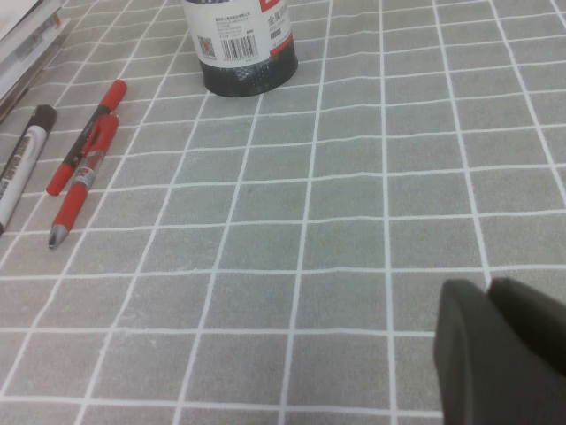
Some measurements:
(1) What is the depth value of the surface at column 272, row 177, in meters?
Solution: 0.357 meters or so.
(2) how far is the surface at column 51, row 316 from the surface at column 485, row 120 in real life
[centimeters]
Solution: It comes to 29.7 centimeters.
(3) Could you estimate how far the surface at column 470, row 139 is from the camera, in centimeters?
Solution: Close to 34.8 centimeters.
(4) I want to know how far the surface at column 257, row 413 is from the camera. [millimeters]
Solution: Looks like 239 millimeters.
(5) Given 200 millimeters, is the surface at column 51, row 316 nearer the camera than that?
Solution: no
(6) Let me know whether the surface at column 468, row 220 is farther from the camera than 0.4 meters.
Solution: no
